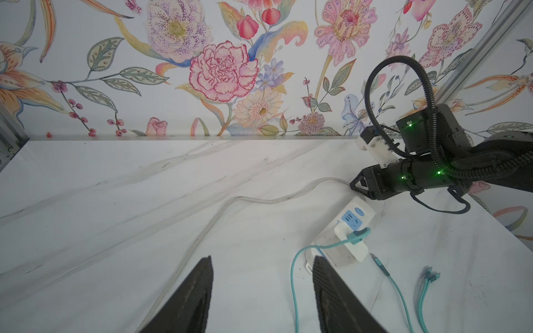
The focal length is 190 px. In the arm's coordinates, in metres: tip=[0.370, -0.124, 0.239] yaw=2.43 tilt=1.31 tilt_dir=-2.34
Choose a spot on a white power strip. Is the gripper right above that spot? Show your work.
White power strip: pixel (352, 220)
Where the gripper would land: below the picture
Gap right in the picture ≈ 0.217 m
Gap up in the picture ≈ 0.165 m
Picture right, in the arm's axes = (cos(yaw), sin(yaw)) = (cos(2.43), sin(2.43)) = (-0.757, 0.653)
Picture up, in the arm's axes = (-sin(yaw), cos(yaw)) = (-0.653, -0.757)
Move = gap right * picture right + gap up * picture up = 0.217 * (-0.757, 0.653) + 0.165 * (-0.653, -0.757) = (-0.272, 0.017) m
Target = tip + move = (0.370, -0.124) + (-0.272, 0.017) = (0.098, -0.107) m
Length of the move = sqrt((-0.272)^2 + 0.017^2) = 0.273 m
Lined up (within 0.02 m)? 0.273 >= 0.02, so no
